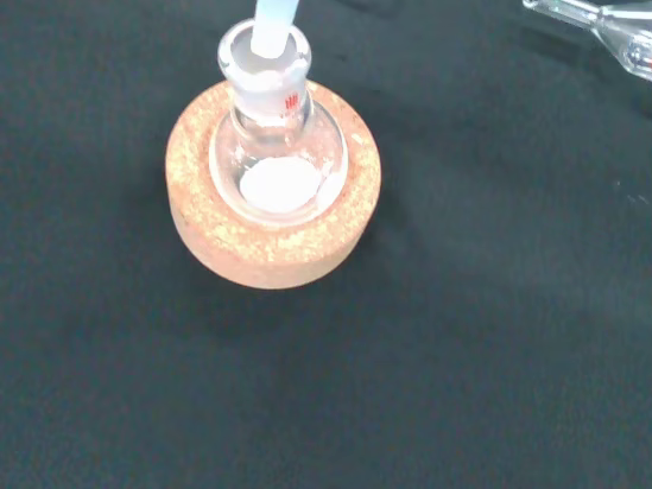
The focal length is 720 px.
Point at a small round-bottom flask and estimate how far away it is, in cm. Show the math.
Position in the image: (278, 159)
Opposite edges: (222, 119), (340, 129)
Size in pixels = √((340 - 222)² + (129 - 119)²) = 118 px
True size ≈ 4.3 cm
Depth = focal length × true size / size in pixels = 720 × 4.3 / 118 = 26.2 cm
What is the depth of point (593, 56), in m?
0.36
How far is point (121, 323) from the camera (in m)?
0.26
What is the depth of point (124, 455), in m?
0.25
